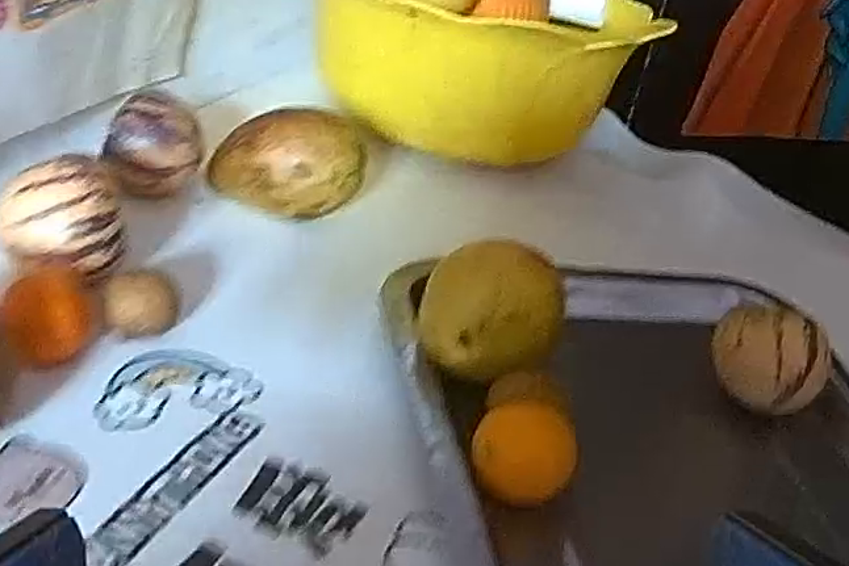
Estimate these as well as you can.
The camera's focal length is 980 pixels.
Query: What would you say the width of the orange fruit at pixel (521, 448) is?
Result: The orange fruit at pixel (521, 448): about 3.5 cm.
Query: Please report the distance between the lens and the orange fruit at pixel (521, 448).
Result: It's 30.9 cm away.
